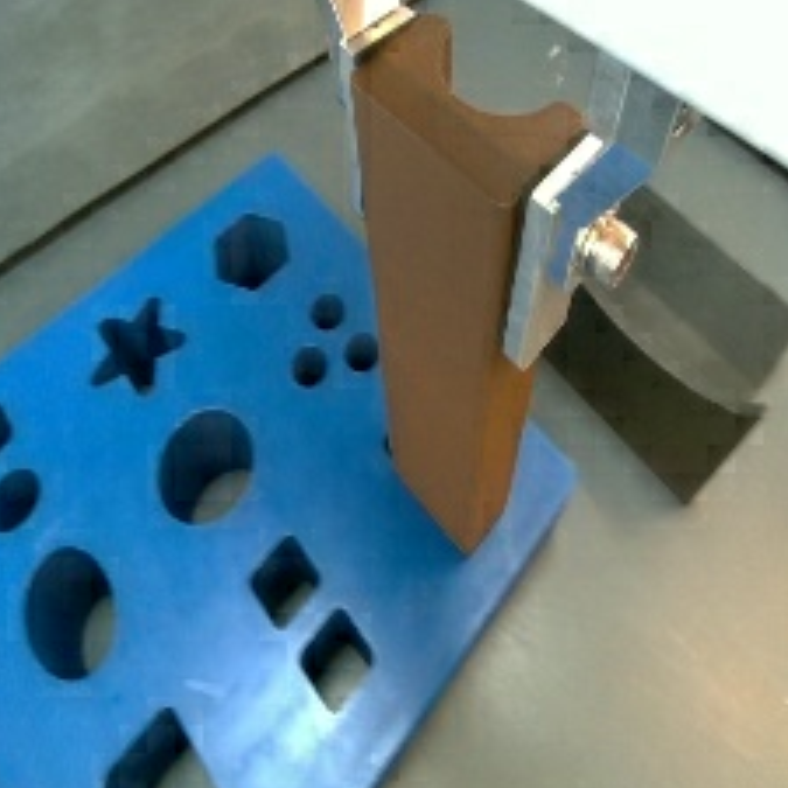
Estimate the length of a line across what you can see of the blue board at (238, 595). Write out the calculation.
True size ~ 23.0 cm
Edges: (12, 357), (390, 756)
Apparent size = sqrt((390 - 12)**2 + (756 - 357)**2) = 550 px
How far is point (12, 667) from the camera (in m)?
0.21
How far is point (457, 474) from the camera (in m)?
0.20
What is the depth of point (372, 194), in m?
0.15
